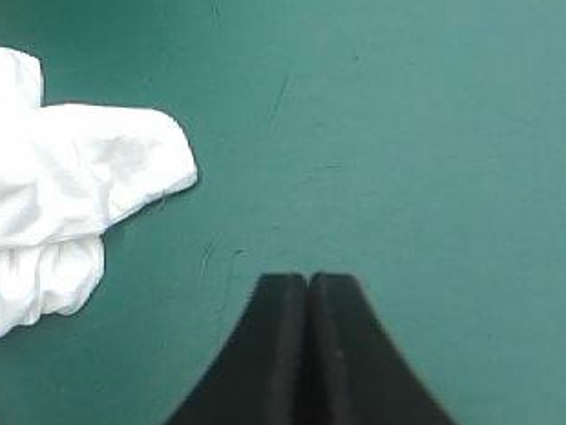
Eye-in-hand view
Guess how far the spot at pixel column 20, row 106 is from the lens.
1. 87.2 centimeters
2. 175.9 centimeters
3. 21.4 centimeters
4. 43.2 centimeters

4. 43.2 centimeters

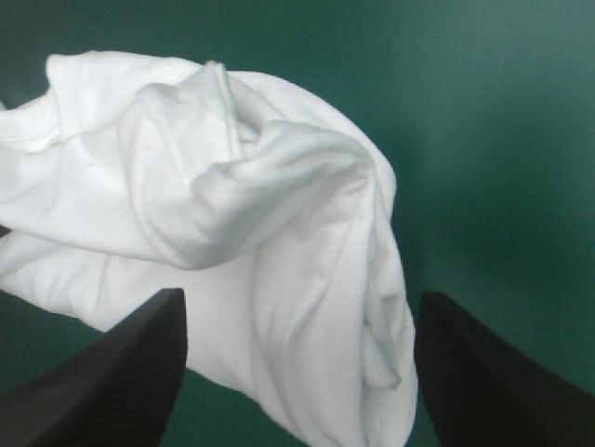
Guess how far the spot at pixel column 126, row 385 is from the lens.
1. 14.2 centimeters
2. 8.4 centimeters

2. 8.4 centimeters

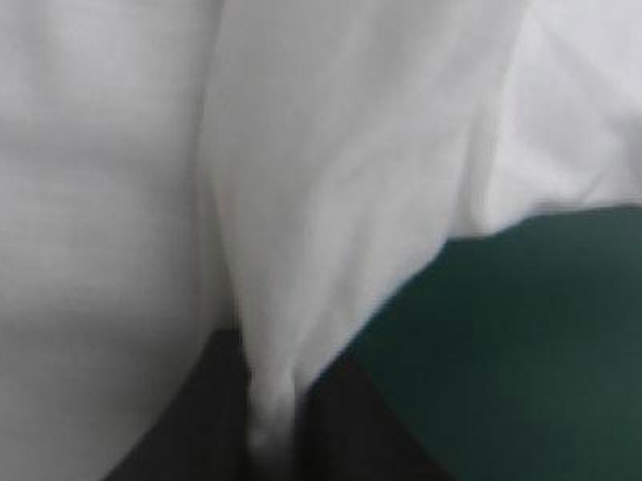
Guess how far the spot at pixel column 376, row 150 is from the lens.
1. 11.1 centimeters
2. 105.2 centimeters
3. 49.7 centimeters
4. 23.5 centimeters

1. 11.1 centimeters

